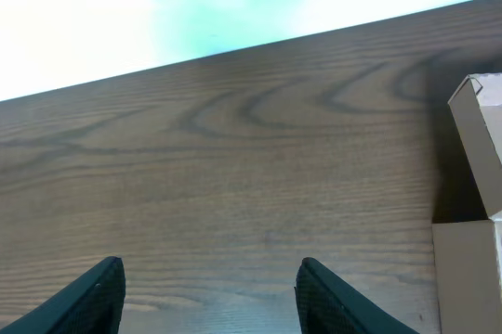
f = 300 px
vertical offset of the box at pixel <477, 98> from the tool axis in the gripper's own frame? Answer in cm.

Up: 0.4 centimeters.

how much do we shift the wrist sideways to center the fingers on the box at pixel <477, 98>
Answer in cm.

Right: 26.4 centimeters.

Tell me whether the jaws would still fall short of the box at pixel <477, 98> once pushed 52 centimeters along their axis. Answer yes or no.

No.

